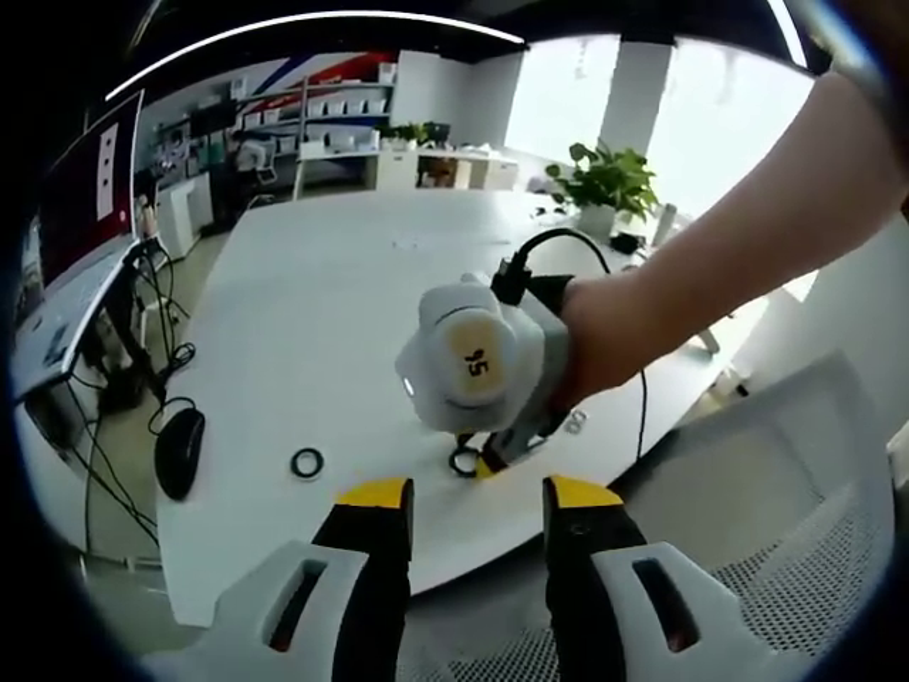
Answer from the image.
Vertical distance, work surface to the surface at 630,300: 20.2 centimeters
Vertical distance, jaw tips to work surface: 14.6 centimeters
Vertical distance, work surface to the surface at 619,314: 19.4 centimeters
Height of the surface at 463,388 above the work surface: 18.1 centimeters
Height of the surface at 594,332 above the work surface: 18.0 centimeters
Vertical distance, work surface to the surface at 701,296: 22.2 centimeters
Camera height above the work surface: 26.5 centimeters
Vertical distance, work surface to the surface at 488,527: 0.0 centimeters
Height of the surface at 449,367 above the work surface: 18.7 centimeters
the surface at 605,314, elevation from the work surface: 19.0 centimeters
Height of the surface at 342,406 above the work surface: 0.0 centimeters
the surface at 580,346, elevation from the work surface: 17.0 centimeters
